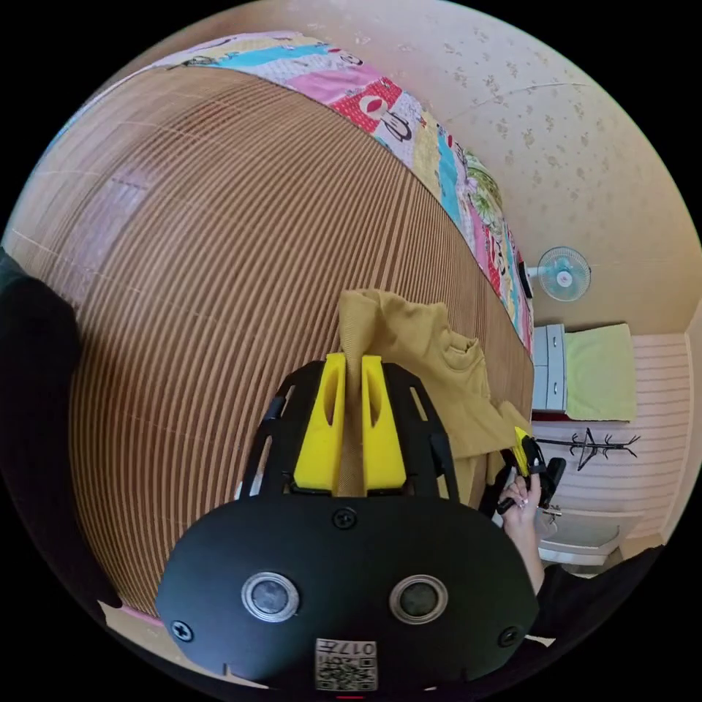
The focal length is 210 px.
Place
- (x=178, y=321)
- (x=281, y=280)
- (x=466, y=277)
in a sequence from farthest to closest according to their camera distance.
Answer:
1. (x=466, y=277)
2. (x=281, y=280)
3. (x=178, y=321)

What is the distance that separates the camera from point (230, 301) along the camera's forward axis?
0.468 ft

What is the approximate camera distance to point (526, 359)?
2.740ft

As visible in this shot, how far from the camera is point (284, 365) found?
6.66 inches

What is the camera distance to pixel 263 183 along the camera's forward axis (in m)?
0.150

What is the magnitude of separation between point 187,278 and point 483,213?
3.050 ft

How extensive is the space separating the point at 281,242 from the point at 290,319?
0.244 ft

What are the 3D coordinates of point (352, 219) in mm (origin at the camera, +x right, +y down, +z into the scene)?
(-3, -166, 216)

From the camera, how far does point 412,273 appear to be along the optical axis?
11.04 inches

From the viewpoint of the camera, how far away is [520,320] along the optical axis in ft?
2.639

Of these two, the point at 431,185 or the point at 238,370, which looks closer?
the point at 238,370

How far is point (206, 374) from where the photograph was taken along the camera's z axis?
131mm

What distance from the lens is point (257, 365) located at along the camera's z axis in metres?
0.155

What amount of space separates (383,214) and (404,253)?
6.4 centimetres

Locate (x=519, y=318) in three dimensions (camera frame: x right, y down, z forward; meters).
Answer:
(0.792, -0.183, 0.792)

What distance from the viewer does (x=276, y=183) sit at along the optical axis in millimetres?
158

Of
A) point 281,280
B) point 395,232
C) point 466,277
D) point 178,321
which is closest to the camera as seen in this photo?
point 178,321

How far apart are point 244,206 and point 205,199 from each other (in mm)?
39

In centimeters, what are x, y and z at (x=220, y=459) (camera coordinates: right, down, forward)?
(-10.9, 8.3, 13.3)

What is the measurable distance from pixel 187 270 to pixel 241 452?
0.498 ft

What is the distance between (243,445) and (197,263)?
0.152 m

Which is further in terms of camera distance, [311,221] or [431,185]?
[431,185]

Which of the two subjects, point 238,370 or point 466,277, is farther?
point 466,277
